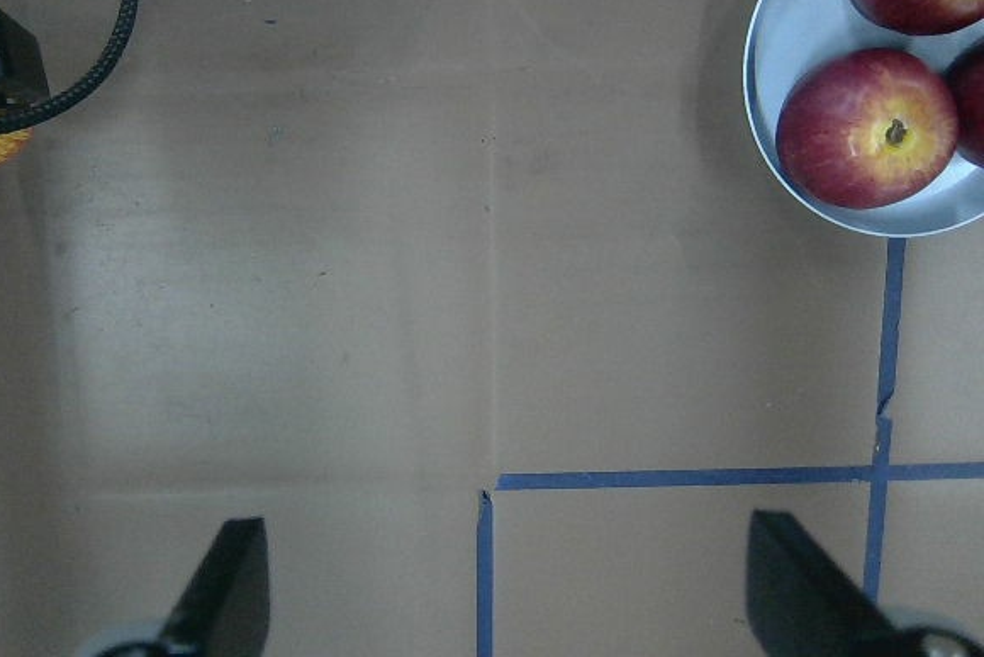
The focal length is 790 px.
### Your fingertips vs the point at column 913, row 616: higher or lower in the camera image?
higher

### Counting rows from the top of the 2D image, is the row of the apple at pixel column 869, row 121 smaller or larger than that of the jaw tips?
smaller

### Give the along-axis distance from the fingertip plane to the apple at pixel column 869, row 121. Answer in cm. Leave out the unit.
22

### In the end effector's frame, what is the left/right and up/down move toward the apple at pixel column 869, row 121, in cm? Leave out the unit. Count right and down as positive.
19, -10

